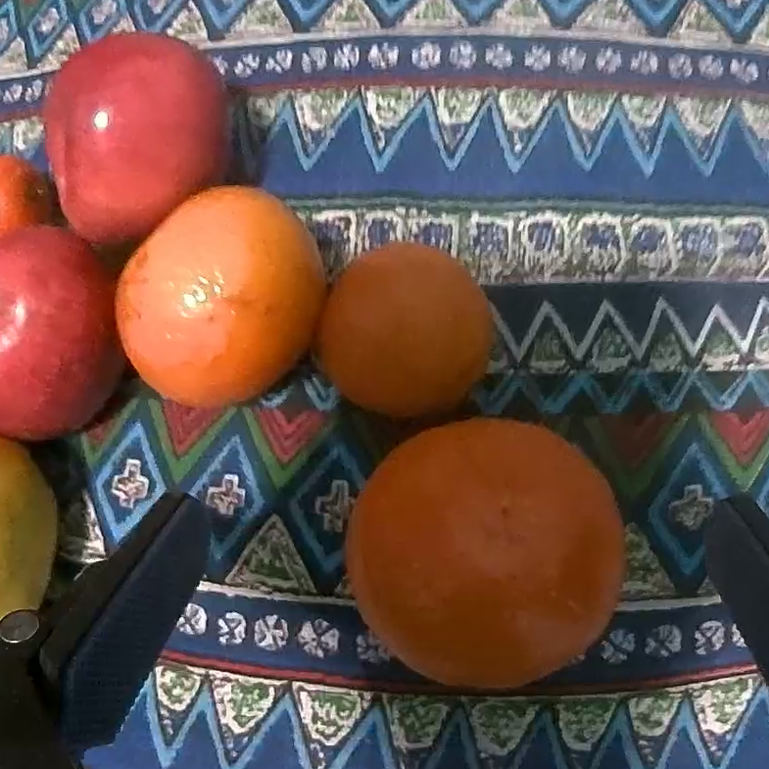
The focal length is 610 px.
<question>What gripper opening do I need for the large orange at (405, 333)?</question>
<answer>1.7 inches</answer>
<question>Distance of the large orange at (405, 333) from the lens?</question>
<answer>5.9 inches</answer>
